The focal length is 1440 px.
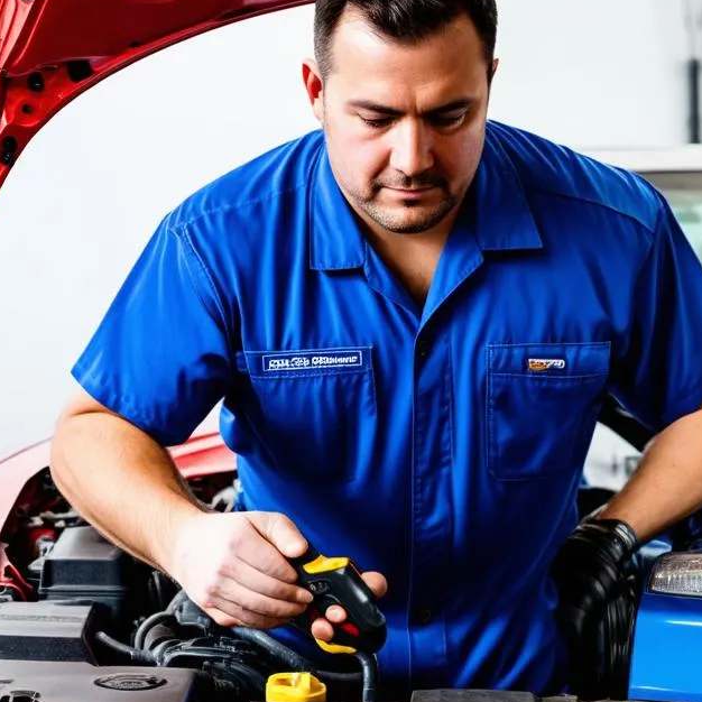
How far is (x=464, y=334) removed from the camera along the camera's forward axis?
5.89 feet

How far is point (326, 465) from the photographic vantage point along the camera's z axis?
181 cm

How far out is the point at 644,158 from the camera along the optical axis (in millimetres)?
3102

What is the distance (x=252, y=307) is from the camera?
1.81 meters

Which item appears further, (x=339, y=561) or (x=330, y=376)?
(x=330, y=376)

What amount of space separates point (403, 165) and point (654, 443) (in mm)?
583

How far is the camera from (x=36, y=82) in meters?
1.56

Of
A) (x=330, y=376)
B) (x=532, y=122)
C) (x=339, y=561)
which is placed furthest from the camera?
(x=532, y=122)

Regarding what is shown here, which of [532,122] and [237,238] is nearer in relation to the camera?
[237,238]

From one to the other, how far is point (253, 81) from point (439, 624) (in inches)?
138

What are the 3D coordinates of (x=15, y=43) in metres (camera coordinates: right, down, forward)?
(-0.34, -0.31, 1.48)

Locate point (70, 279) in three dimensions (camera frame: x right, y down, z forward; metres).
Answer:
(-0.96, -0.25, 4.99)

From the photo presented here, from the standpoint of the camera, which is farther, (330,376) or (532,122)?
(532,122)

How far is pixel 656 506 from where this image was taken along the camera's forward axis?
1.85 metres

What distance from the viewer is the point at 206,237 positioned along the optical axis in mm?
1829

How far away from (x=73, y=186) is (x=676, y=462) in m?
3.43

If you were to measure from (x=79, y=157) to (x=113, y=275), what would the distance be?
16.4 inches

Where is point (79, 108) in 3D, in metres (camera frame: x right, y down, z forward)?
(-0.92, -0.83, 4.93)

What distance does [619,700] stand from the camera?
5.23ft

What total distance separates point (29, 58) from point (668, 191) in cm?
182

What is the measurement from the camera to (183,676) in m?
1.48

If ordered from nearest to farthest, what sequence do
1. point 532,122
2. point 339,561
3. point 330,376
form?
point 339,561
point 330,376
point 532,122

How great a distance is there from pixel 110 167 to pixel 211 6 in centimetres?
340
